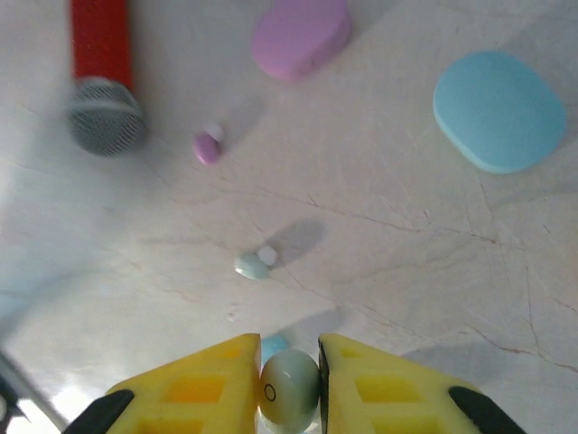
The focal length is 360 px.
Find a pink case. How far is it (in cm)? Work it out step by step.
Location: (300, 37)
Edge pixels: (252, 41), (348, 41)
Apparent span = 348 - 252 = 96 px
Real span ≈ 5.6 cm
Distance from the camera = focal length × real span / apparent span = 360 × 5.6 / 96 = 21.0 cm
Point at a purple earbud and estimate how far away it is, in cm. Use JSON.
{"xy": [209, 146], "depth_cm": 23.3}
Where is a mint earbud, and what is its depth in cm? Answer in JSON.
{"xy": [289, 394], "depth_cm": 8.0}
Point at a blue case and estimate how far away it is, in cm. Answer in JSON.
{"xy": [498, 110], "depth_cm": 15.7}
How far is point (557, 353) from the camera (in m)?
0.166
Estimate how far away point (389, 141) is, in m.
0.199
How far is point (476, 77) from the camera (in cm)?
16.1
